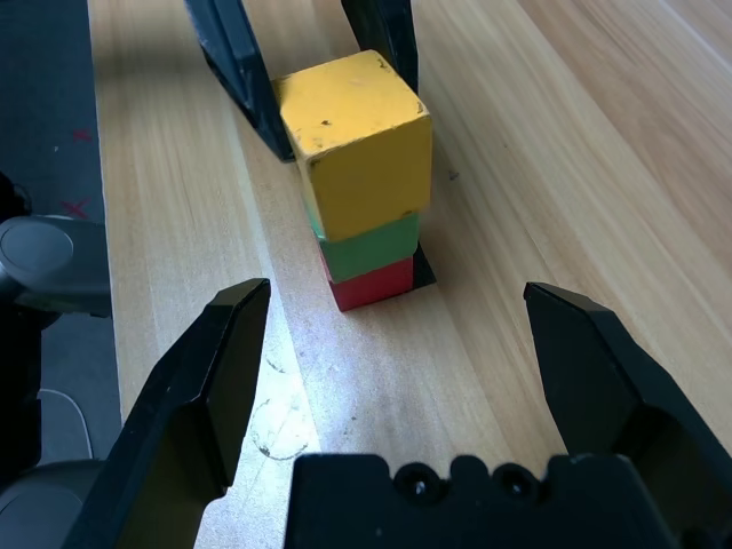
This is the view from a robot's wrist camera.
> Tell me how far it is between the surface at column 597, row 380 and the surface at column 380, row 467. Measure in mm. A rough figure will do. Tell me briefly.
Looks like 56 mm.
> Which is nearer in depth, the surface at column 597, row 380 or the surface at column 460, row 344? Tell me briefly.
The surface at column 597, row 380 sits closer.
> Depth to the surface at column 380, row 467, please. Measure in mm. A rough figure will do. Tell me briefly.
62 mm.
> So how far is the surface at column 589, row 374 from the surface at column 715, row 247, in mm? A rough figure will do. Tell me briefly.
I'd say 187 mm.
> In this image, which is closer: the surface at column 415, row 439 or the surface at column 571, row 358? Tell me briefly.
Pretty sure it's the surface at column 571, row 358.
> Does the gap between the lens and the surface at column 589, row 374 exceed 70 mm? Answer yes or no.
Yes.
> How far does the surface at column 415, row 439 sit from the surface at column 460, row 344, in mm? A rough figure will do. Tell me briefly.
It comes to 50 mm.
